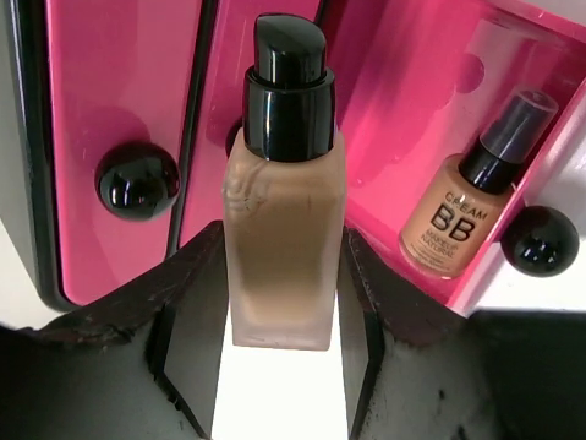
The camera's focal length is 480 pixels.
* **nearer item, the black knob at pixel (136, 173) vs the beige bottle at pixel (463, 204):** the black knob
* **grip width for the black knob at pixel (136, 173):** 2.9 cm
